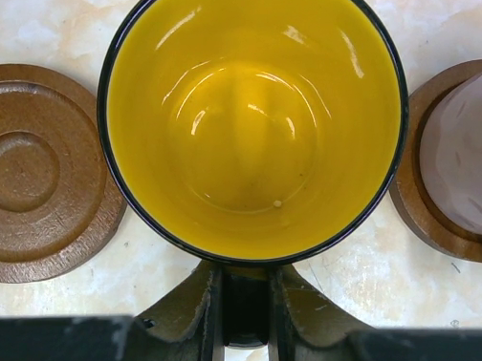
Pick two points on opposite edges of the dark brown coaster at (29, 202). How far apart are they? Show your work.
Real span ~ 10.7 cm
Opposite edges: (30, 66), (30, 281)
Span in the image = 281 - 66 = 215 px
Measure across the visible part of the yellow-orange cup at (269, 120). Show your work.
Real span ~ 8.5 cm
Opposite edges: (98, 120), (406, 120)
Span in the image = 406 - 98 = 308 px
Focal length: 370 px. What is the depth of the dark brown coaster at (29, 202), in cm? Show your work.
Depth = focal length * real span / span in the image = 370 * 10.7 / 215 = 18.4 cm
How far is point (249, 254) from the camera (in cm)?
10.8
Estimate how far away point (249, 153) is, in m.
0.147
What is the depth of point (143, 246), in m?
0.197
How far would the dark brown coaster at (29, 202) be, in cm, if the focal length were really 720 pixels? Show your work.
Depth = focal length * real span / span in the image = 720 * 10.7 / 215 = 35.8 cm
